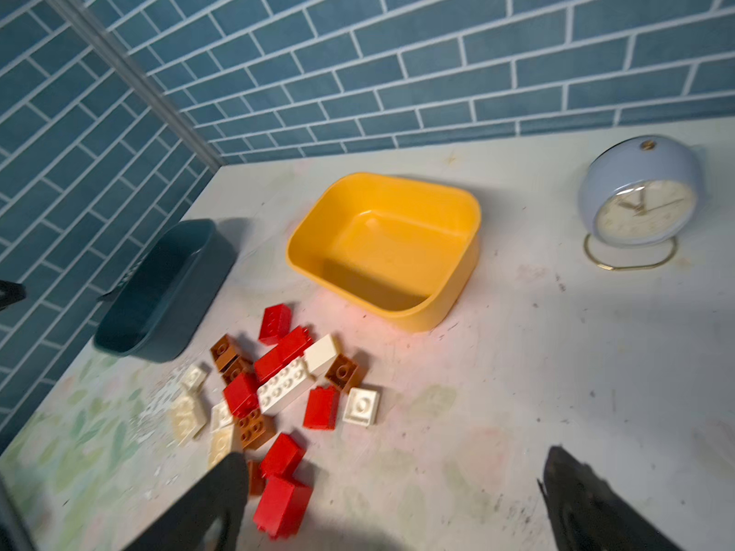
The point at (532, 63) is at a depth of 39.2 cm.
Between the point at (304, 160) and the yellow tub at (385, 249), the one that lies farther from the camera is the point at (304, 160).
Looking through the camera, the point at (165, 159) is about 79.8 cm away.
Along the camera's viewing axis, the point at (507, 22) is 37.0 cm out.
